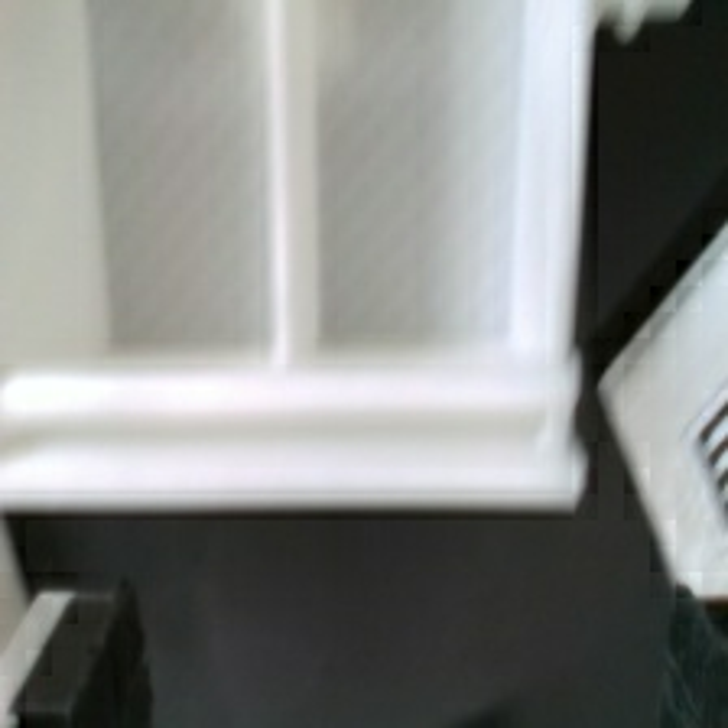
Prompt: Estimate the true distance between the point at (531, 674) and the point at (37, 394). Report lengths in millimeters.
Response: 169 mm.

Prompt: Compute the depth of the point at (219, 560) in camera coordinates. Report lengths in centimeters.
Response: 17.1 cm.

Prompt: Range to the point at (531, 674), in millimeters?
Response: 174 mm.

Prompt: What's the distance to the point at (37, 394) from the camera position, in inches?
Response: 6.4 in.

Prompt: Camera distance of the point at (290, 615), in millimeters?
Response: 173 mm.

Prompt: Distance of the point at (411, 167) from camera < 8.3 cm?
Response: No.

